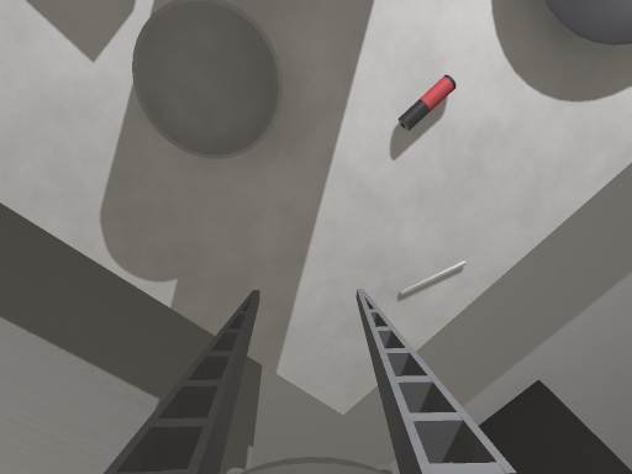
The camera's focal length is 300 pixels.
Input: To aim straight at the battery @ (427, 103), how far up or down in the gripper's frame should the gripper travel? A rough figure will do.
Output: up by 5 inches
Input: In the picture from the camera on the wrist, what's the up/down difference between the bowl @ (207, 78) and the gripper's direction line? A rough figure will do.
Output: up by 5 inches
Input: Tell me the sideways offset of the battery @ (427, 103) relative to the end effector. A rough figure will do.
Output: right by 4 inches
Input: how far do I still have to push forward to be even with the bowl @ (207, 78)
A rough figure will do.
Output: 4 inches
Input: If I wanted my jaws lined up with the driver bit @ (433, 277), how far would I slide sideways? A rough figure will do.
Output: right by 5 inches
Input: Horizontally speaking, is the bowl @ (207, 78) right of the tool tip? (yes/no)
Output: no
